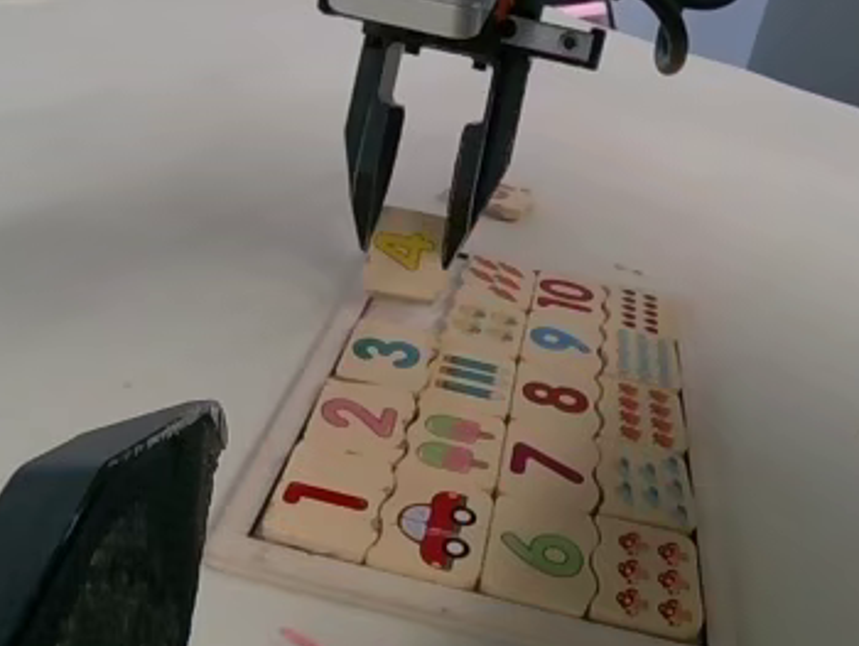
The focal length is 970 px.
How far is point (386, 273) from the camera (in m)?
0.342
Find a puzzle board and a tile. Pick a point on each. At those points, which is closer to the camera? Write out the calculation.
Puzzle board: pixel (469, 465), depth ≈ 27.0 cm
Tile: pixel (541, 548), depth ≈ 24.5 cm
Comparison: 24.5 < 27.0
Closer to the camera: tile
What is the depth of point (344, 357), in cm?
30.4
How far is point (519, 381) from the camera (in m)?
0.312
